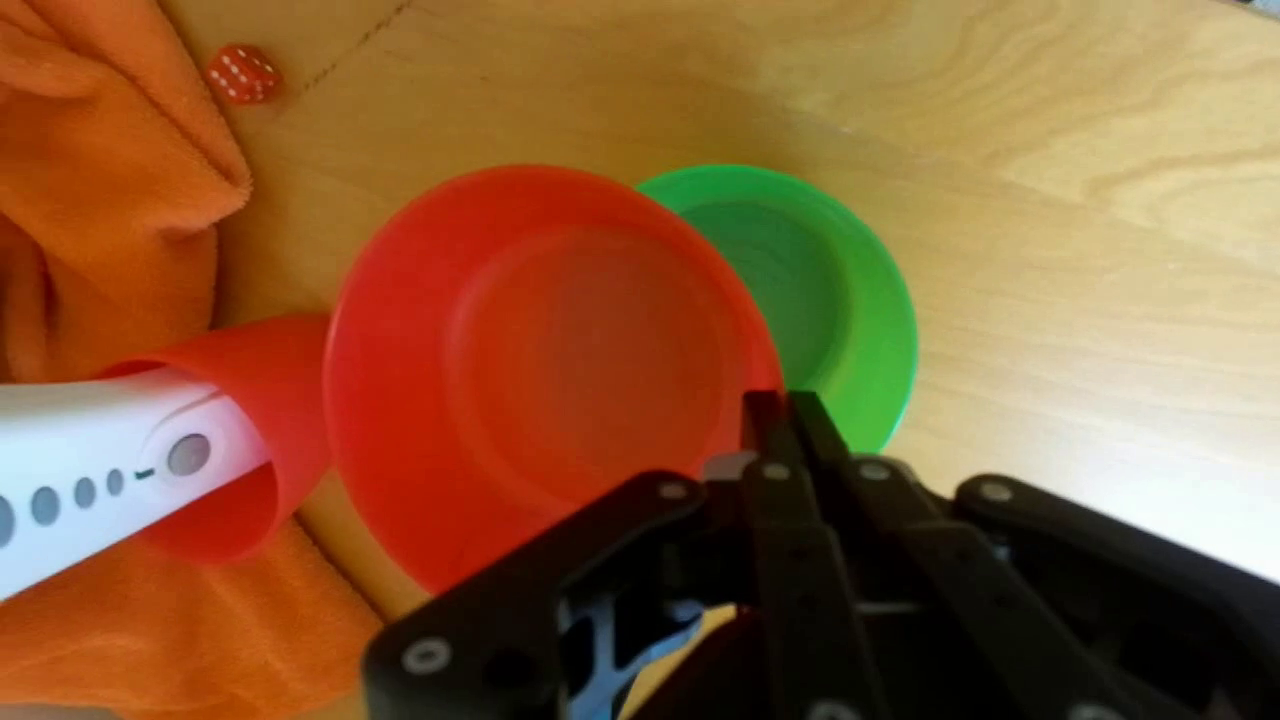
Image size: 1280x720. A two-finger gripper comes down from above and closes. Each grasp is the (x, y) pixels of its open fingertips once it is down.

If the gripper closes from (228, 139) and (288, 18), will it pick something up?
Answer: No

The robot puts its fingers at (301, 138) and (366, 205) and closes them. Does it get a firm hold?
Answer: No

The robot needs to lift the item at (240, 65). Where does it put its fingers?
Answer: [[239, 8], [260, 134]]

